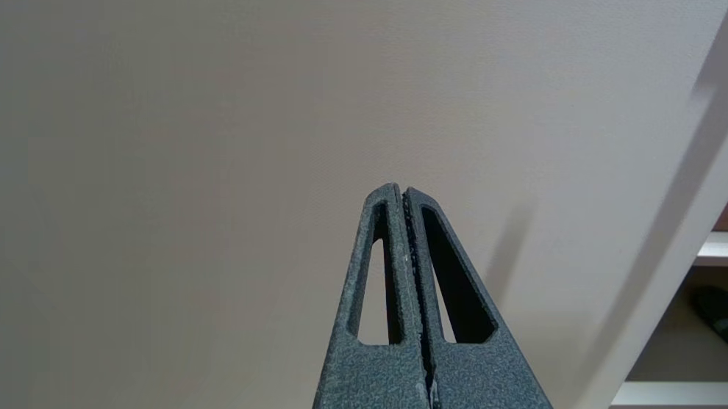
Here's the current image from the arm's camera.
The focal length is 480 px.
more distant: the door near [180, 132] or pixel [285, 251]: pixel [285, 251]
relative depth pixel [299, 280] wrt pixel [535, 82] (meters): 0.102
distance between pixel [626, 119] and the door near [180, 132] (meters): 0.406
